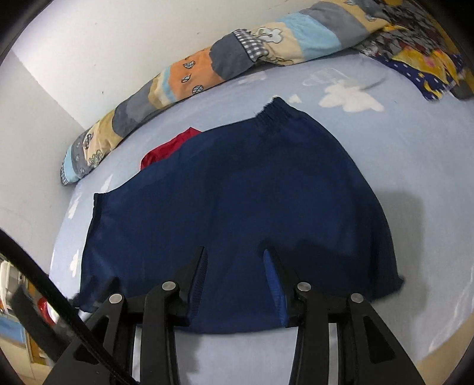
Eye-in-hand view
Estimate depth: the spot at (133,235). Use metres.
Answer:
Roughly 0.294 m.
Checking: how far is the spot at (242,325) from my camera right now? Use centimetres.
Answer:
It's roughly 16.6 cm from the lens.
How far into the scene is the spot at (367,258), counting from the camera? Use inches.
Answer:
Depth: 5.5 in.
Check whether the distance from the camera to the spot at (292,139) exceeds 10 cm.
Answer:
yes
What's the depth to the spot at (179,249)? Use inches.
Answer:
It's roughly 9.3 in from the lens.
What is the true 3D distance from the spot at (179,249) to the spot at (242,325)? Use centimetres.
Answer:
Estimated: 13.0 cm.
